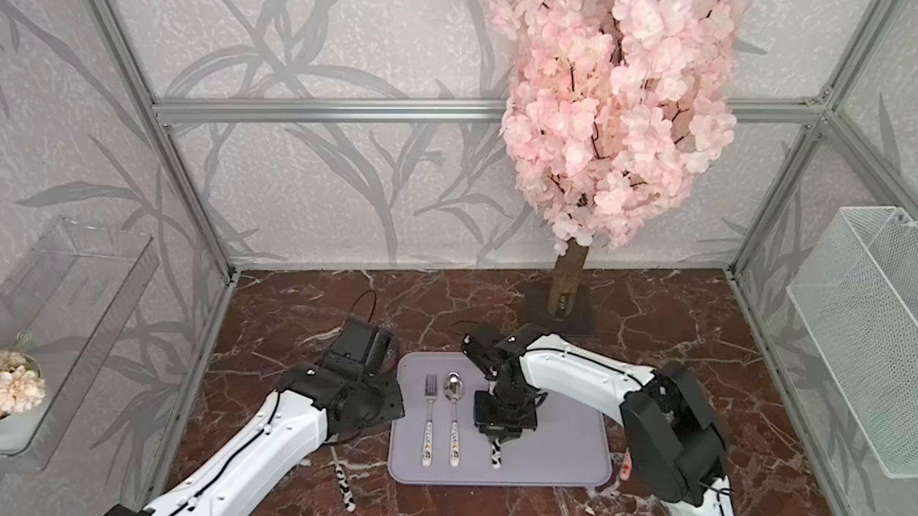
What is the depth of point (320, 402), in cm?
56.5
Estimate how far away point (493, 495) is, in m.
0.899
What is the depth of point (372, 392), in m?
0.714
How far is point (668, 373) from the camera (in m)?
0.588
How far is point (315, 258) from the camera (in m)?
1.261
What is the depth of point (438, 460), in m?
0.931
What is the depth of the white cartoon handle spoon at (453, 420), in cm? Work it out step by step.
Physical size ≈ 17.7 cm
Edge pixels: (453, 372), (453, 468)
Size in pixels = 468 − 372 = 96 px
Focal length ≈ 540 px
Distance from the camera = focal length × physical size ÷ size in pixels = 540 × 17.7 ÷ 96 = 99.6 cm
